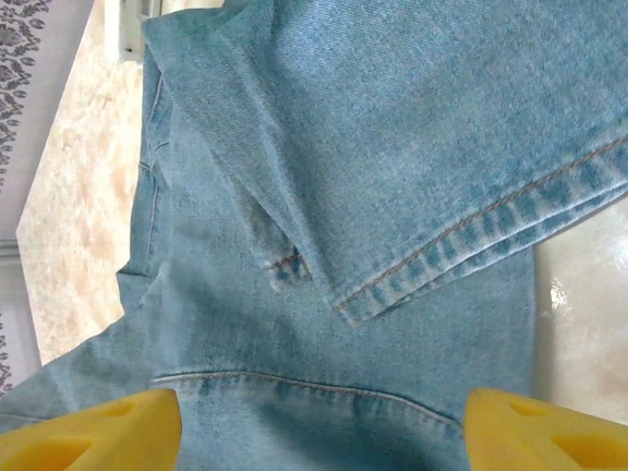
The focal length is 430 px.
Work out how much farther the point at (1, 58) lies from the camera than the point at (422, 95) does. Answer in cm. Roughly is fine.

35 cm.

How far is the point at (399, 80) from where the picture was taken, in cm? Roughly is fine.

18 cm.

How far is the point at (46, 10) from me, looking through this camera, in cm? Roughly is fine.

50 cm.

